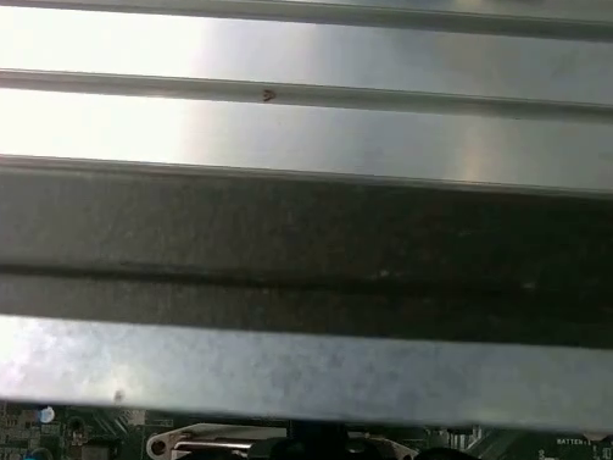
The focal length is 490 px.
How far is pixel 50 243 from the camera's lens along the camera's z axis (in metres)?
0.039

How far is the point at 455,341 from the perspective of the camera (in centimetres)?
4.0

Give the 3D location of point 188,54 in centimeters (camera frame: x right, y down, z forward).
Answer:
(-5.4, -8.0, 21.7)

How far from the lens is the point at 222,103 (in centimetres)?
21.7

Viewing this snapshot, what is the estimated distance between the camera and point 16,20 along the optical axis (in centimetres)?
21.4

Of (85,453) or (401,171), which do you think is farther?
(401,171)

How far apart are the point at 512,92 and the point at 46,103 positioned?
0.211m

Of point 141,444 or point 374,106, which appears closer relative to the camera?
point 141,444

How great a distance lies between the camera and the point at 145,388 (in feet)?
0.124

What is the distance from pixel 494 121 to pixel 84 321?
0.217m

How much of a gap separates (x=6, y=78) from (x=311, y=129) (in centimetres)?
14.0

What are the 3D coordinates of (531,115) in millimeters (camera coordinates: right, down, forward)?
(103, -52, 224)

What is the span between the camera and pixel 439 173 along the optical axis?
217 millimetres

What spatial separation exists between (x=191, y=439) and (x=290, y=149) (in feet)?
0.412

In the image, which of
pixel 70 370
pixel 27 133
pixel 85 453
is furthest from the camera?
pixel 27 133

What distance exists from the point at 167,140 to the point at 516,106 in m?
0.159

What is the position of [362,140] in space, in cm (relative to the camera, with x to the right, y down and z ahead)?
(2.5, -4.0, 21.8)

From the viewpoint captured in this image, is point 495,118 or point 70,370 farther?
point 495,118

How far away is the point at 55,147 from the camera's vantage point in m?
0.209

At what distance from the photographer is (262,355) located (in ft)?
0.127

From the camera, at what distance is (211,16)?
22.6cm

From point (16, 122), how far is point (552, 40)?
0.812ft

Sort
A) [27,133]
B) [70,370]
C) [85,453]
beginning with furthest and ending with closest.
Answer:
[27,133], [85,453], [70,370]
